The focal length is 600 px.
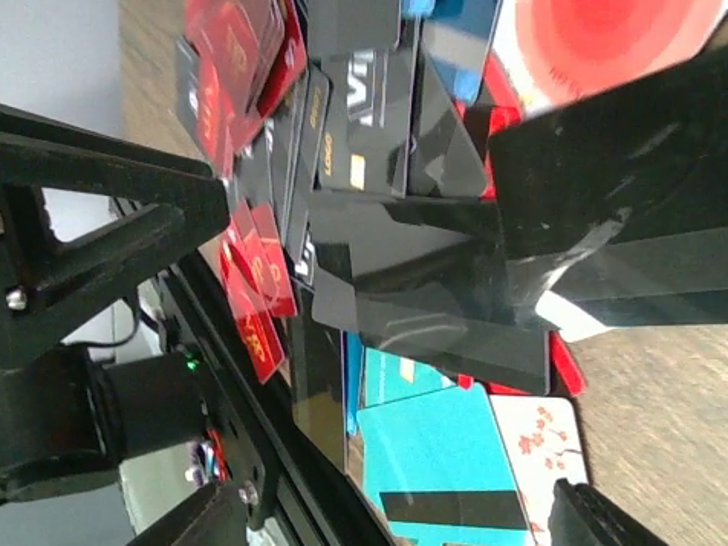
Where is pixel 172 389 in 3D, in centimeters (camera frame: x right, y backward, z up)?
(-12.1, -38.0, -7.4)

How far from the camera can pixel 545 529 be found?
17.0 centimetres

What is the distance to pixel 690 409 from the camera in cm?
12.9

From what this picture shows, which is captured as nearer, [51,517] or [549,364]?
[549,364]

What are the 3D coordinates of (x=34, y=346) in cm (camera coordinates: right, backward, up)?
(-9.1, -16.6, -2.0)

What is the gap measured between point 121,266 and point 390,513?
0.145m

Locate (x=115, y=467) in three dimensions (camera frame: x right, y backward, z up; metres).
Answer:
(-0.147, -0.351, -0.115)

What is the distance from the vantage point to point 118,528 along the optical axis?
3.093 metres

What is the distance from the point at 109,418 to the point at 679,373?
324 millimetres

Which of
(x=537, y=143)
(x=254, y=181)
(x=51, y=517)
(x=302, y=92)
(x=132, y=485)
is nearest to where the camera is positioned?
(x=537, y=143)

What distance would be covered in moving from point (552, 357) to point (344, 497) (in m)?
0.174

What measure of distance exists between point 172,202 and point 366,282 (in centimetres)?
7.4

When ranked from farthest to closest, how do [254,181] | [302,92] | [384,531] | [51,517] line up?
1. [51,517]
2. [254,181]
3. [384,531]
4. [302,92]

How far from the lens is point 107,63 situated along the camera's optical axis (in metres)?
0.556

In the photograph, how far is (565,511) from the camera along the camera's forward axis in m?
0.088

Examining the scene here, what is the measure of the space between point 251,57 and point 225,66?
0.034 meters

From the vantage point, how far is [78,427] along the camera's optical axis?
13.22 inches

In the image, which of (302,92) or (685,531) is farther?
(302,92)

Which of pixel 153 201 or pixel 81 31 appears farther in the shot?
pixel 81 31

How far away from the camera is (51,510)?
3.135 m

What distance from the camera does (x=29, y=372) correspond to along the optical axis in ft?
1.087

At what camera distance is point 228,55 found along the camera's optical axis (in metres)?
0.277

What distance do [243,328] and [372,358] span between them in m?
0.135
